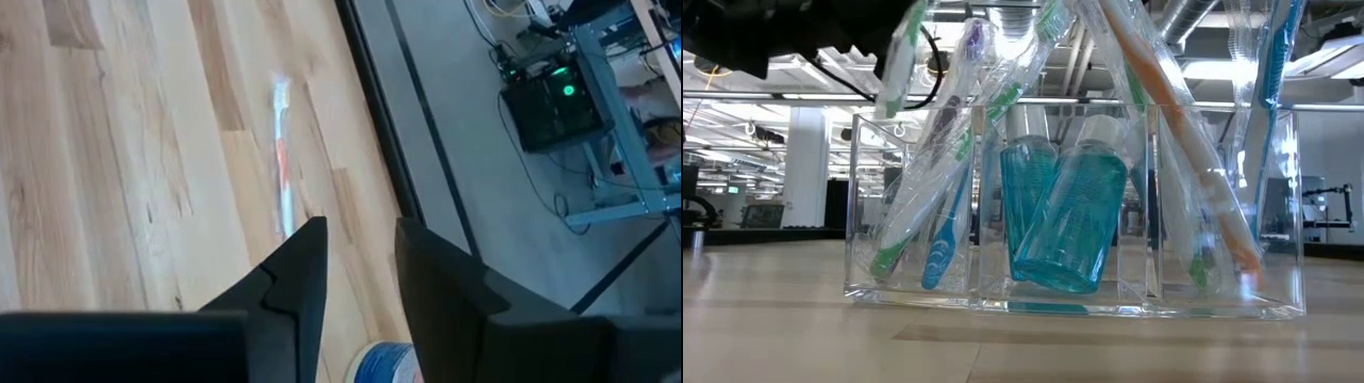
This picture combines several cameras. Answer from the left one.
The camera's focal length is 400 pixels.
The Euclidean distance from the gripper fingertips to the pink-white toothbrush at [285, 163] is 329 millimetres.
